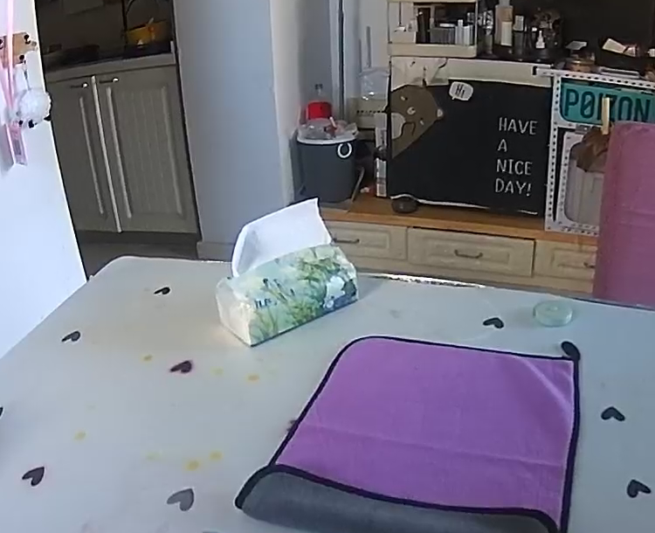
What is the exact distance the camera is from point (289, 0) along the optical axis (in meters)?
2.399

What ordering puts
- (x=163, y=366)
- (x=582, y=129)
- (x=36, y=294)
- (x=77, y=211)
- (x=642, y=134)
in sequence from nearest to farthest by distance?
(x=163, y=366) < (x=36, y=294) < (x=642, y=134) < (x=582, y=129) < (x=77, y=211)

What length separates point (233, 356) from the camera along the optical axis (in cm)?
82.1

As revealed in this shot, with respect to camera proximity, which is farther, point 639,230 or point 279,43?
point 279,43

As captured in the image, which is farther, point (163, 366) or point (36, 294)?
point (36, 294)

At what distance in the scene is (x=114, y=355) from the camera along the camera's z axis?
85.2 centimetres

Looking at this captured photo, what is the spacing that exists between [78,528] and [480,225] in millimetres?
2008

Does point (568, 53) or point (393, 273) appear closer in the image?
point (568, 53)

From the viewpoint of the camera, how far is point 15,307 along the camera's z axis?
4.677 ft

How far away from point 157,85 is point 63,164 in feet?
2.401

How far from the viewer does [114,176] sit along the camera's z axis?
2.921 m

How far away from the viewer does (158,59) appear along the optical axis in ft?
8.366

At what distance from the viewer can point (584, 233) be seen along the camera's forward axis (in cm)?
221.9

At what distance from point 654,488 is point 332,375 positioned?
1.264 feet

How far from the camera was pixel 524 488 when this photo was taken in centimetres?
56.5

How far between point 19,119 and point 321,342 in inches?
38.75

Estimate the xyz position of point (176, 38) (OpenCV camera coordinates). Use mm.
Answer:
(-628, -924, 2475)

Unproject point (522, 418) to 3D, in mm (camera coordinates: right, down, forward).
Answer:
(206, 160, 653)

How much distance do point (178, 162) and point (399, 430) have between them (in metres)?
2.324

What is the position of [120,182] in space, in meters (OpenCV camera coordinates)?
(-0.974, -0.413, 2.929)

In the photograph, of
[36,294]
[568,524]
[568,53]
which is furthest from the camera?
[568,53]

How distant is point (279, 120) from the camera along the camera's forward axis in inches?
98.58

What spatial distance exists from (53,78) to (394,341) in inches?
102.32
